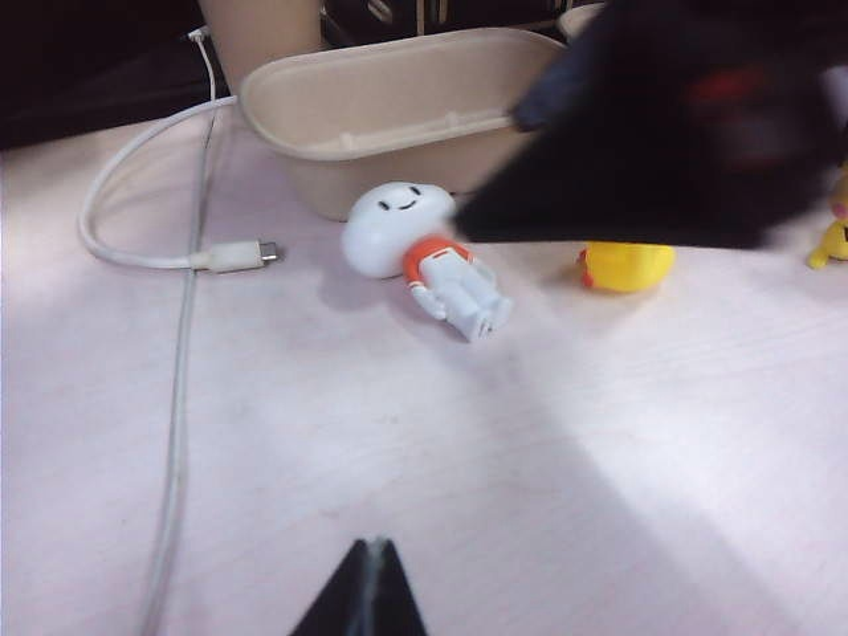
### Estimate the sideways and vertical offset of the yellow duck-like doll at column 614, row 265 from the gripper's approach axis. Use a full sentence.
Aligning the claw with the yellow duck-like doll at column 614, row 265 in the gripper frame takes 8.3cm right and 2.3cm down.

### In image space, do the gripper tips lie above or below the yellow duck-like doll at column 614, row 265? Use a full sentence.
The gripper tips appear below the yellow duck-like doll at column 614, row 265 in the photo.

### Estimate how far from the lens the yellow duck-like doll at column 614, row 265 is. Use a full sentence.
The range from the camera to the yellow duck-like doll at column 614, row 265 is 25.2cm.

